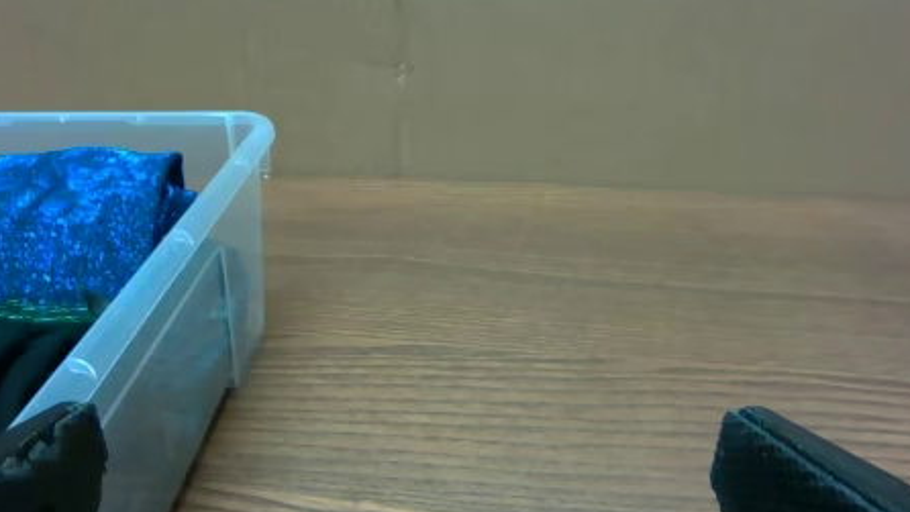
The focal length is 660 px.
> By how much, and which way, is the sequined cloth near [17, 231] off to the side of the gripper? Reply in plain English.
The arm's lateral step to align the jaws with the sequined cloth near [17, 231] is 18.6 centimetres to the left.
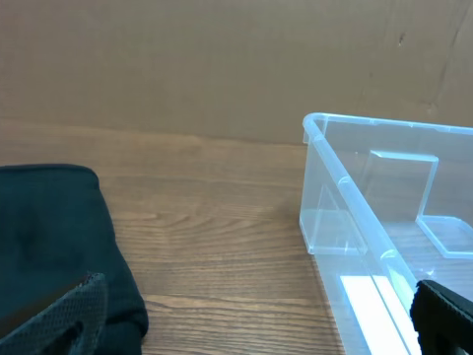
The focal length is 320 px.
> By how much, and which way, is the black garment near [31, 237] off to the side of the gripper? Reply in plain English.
The arm's lateral step to align the jaws with the black garment near [31, 237] is 18.6 centimetres to the left.
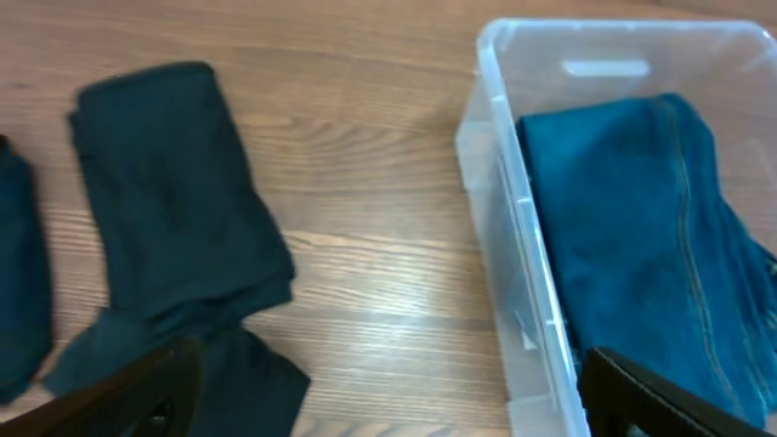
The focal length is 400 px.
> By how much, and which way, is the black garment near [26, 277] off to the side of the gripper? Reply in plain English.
The arm's lateral step to align the jaws with the black garment near [26, 277] is 28.9 centimetres to the left.
